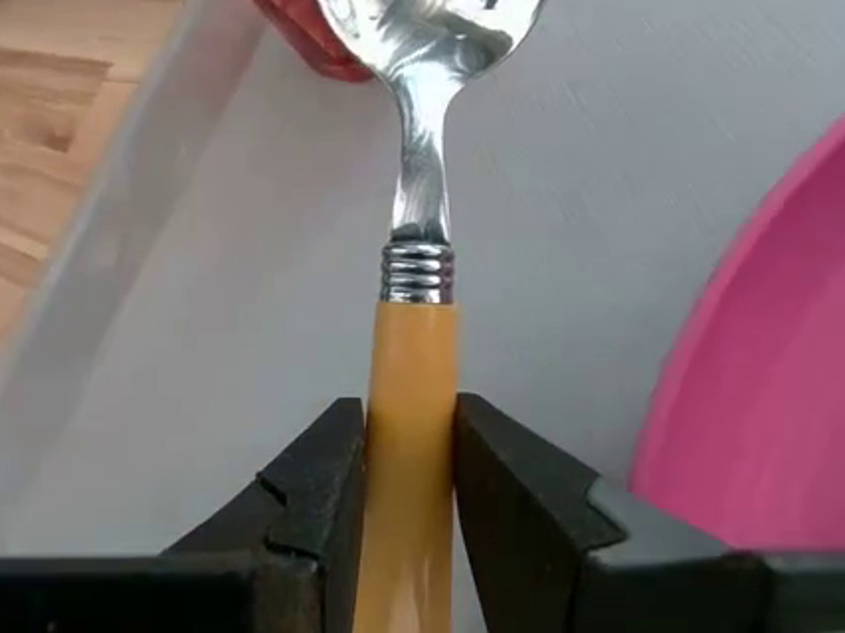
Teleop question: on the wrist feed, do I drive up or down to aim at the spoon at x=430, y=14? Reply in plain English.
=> To be aimed dead at the spoon at x=430, y=14, I should move in my camera view up.
